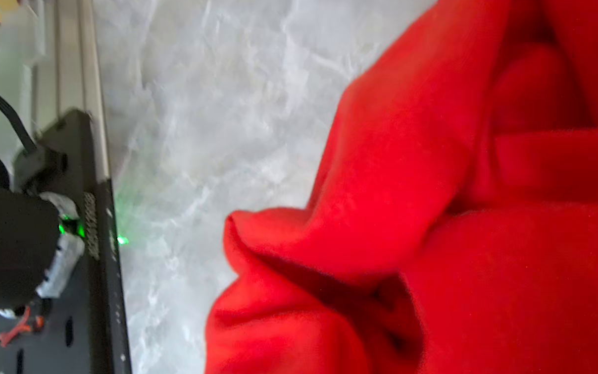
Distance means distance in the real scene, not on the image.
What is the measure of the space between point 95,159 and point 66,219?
49 mm

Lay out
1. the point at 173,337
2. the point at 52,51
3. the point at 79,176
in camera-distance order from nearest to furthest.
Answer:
the point at 173,337 < the point at 79,176 < the point at 52,51

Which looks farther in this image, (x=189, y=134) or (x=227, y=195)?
(x=189, y=134)

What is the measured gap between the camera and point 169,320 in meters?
0.19

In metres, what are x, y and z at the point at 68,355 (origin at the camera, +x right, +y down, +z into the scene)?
(-0.121, 0.084, 0.202)

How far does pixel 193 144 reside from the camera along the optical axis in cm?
21.8

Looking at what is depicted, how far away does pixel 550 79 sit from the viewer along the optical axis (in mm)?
85

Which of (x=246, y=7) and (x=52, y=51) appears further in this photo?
(x=52, y=51)

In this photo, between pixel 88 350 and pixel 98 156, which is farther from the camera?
pixel 98 156

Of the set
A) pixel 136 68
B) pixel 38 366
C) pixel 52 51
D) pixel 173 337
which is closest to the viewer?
pixel 173 337

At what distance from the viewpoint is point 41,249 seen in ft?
0.69

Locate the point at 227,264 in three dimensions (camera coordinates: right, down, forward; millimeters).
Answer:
(-35, 37, 180)

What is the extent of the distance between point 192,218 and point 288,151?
6.7 centimetres

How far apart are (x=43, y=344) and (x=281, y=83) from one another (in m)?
0.19

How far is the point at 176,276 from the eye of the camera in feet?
0.64

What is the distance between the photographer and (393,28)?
0.17m

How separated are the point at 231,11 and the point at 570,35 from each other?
0.691 feet

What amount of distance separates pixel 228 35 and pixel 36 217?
5.90 inches

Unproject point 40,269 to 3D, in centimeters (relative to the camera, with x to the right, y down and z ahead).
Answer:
(-13.9, 4.2, 20.9)

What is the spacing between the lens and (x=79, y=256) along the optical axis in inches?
8.70

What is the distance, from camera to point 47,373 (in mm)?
206

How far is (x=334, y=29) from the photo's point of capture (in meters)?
0.19

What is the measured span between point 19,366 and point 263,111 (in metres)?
0.20
